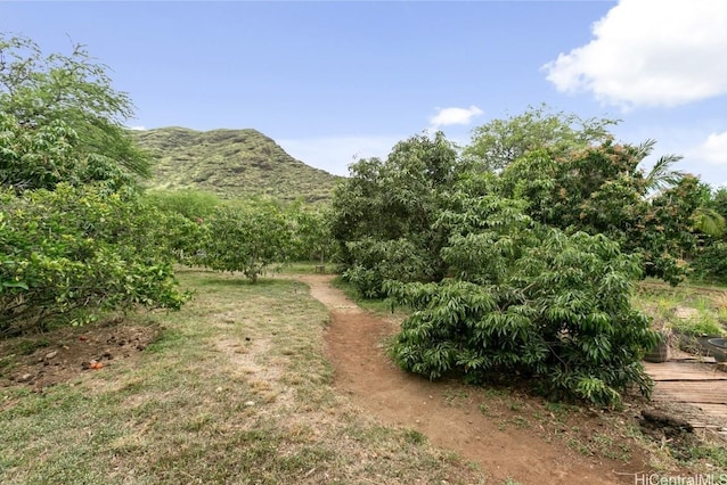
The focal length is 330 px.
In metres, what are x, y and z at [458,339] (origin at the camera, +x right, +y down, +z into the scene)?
(1.08, 1.10, 3.71)

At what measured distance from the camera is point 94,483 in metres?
1.90

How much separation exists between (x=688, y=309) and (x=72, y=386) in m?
9.14

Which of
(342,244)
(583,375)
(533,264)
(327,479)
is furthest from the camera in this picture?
(342,244)

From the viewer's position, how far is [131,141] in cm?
1035

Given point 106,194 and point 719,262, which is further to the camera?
point 719,262

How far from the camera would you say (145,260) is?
4.26 meters

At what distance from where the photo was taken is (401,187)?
8.24 meters

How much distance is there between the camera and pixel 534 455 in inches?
99.2

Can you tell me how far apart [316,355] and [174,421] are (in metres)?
1.86

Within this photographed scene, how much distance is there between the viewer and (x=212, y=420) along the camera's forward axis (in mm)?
2582

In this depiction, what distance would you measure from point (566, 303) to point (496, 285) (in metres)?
0.94

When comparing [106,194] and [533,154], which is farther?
[533,154]

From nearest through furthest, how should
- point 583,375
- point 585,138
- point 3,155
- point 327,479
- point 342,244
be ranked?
1. point 327,479
2. point 583,375
3. point 3,155
4. point 342,244
5. point 585,138

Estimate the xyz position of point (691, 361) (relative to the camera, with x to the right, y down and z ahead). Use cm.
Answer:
(449, 163, 448)

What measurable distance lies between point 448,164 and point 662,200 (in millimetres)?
4481

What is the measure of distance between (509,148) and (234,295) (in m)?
17.5

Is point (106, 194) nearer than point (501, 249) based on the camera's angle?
No

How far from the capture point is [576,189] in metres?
7.18

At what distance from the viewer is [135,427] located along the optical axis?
2449 mm

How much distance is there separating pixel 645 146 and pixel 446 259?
597 centimetres

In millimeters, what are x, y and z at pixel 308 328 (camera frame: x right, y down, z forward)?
(-898, 1396, 5310)

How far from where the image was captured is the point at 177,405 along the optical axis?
276cm
